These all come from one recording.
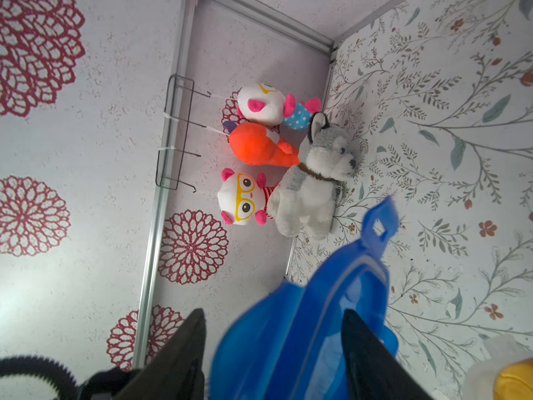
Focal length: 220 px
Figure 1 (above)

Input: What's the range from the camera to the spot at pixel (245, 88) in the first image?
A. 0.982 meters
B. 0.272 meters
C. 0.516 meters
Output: C
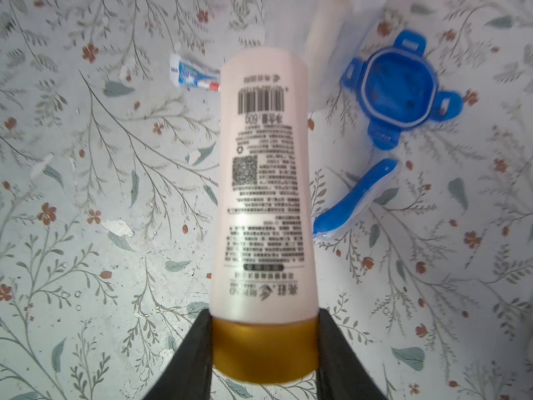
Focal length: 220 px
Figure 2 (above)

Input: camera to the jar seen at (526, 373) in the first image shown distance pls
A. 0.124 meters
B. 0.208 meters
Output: A
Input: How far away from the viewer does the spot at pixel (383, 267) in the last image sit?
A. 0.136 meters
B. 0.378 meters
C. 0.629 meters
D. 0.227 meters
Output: D
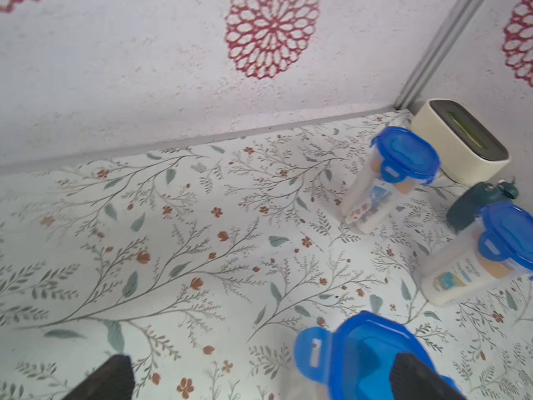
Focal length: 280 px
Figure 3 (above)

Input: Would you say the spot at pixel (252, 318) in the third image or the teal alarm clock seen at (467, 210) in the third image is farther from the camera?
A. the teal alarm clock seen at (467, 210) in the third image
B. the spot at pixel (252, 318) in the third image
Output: A
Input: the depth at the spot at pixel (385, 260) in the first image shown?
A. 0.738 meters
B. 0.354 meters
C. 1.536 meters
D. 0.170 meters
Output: B
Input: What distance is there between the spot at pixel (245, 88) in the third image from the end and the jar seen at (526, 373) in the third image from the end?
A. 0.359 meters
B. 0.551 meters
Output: B
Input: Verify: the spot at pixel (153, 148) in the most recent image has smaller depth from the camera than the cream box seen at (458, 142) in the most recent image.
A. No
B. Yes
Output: B
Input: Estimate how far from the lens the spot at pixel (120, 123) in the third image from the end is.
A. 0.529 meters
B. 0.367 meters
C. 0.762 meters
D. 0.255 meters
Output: A
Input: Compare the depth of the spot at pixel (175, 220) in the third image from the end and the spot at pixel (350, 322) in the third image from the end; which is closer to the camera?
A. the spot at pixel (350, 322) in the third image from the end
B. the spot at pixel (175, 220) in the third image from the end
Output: A
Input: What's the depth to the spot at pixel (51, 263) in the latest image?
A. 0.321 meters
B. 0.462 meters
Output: A
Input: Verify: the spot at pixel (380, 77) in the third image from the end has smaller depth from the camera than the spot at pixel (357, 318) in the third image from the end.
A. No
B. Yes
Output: A
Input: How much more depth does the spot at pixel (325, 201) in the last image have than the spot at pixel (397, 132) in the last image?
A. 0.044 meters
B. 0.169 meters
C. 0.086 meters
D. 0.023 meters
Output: C
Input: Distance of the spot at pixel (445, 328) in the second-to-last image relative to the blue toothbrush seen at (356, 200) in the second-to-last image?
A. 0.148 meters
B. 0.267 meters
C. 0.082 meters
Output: A
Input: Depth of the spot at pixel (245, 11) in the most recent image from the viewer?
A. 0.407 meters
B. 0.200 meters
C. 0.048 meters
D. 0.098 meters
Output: A
